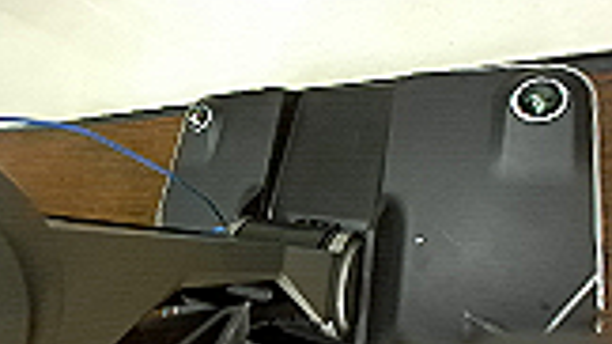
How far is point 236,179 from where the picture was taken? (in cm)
Somewhere near 58 centimetres.

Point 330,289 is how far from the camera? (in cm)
37 centimetres or so.

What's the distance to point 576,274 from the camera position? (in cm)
That's 35 centimetres.

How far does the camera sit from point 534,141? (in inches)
Point 534,141 sits about 16 inches away.

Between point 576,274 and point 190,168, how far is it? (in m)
0.59 metres or so.

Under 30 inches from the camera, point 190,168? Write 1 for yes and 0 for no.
1

